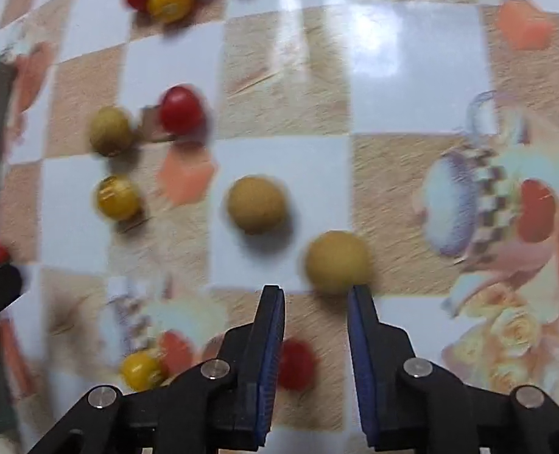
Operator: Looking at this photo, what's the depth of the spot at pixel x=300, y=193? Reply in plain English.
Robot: The range from the camera to the spot at pixel x=300, y=193 is 15.8 centimetres.
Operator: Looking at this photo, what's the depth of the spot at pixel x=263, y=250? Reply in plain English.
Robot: The range from the camera to the spot at pixel x=263, y=250 is 16.2 centimetres.
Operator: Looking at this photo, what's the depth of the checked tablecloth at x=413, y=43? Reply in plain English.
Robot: The range from the camera to the checked tablecloth at x=413, y=43 is 14.4 centimetres.
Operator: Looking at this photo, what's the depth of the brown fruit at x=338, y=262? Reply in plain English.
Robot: The range from the camera to the brown fruit at x=338, y=262 is 13.0 centimetres.
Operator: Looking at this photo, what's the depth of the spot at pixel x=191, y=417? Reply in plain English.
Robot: The range from the camera to the spot at pixel x=191, y=417 is 6.2 centimetres.
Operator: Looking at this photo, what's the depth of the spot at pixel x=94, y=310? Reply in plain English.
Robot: The range from the camera to the spot at pixel x=94, y=310 is 19.0 centimetres.
